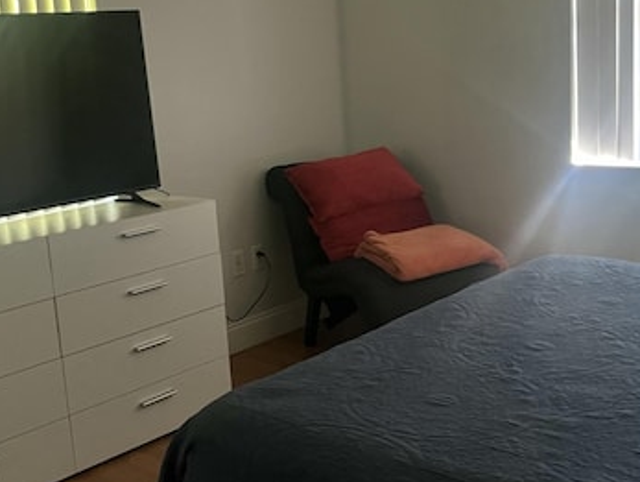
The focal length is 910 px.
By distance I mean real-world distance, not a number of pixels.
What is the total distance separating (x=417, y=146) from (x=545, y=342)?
7.37 feet

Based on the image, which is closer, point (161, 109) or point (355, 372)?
point (355, 372)

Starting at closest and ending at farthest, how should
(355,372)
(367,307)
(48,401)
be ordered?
(355,372) → (48,401) → (367,307)

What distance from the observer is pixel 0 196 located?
114 inches

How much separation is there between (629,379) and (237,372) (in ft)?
7.27

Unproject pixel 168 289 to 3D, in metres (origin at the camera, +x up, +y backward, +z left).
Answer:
(-0.17, -3.17, 0.53)

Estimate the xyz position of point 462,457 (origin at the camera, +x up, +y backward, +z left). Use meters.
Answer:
(-0.37, -1.56, -0.24)

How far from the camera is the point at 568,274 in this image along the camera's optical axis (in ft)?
8.60

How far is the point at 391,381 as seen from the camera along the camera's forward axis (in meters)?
1.91

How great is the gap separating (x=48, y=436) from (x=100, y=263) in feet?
1.89

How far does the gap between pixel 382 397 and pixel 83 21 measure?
6.25ft

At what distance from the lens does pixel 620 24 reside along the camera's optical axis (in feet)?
11.5

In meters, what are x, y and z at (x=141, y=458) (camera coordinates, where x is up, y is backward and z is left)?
(-0.74, -3.08, 0.61)

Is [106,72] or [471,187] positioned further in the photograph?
[471,187]

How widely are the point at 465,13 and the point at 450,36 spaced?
12cm

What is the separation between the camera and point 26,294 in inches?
109

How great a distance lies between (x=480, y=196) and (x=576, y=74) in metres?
0.69

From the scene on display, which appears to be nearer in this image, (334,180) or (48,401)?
(48,401)

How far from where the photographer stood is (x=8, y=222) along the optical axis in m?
3.03

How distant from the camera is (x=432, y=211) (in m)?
4.27

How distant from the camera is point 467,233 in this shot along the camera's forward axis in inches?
154

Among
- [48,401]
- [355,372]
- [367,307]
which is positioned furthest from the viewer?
[367,307]

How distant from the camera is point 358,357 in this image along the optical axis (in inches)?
80.4
